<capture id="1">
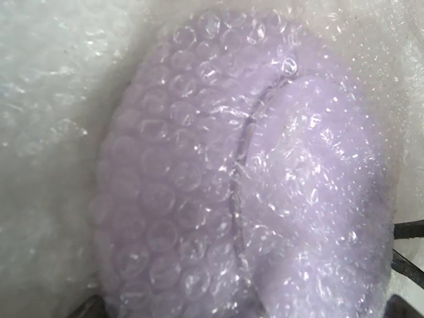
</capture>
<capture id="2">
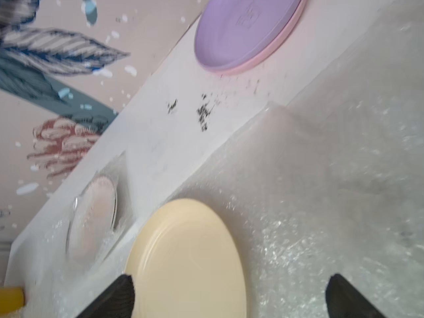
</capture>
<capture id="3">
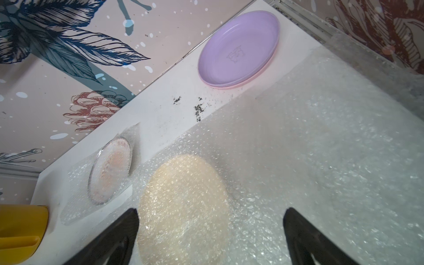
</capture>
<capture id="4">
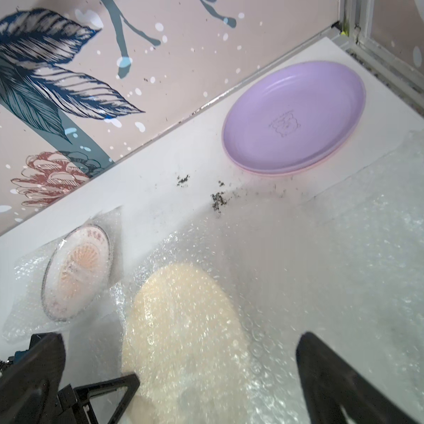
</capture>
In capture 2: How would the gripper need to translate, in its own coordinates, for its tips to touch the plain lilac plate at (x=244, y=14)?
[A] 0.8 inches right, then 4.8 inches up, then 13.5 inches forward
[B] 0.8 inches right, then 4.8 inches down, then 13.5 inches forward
[A]
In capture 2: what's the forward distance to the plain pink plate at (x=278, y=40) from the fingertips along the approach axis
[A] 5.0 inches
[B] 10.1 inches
[B]
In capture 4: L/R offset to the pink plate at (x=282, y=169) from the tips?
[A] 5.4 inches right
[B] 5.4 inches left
[A]
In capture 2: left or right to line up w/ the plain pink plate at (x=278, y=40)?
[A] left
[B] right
[B]
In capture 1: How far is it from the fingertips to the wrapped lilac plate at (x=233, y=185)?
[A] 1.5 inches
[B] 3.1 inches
[A]
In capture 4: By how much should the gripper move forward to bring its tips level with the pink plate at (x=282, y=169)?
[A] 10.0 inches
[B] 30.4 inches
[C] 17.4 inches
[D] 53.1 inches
[A]
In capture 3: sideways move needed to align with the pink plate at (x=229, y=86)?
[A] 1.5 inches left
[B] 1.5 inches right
[B]
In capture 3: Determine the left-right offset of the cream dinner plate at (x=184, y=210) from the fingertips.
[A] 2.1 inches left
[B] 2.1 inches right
[A]
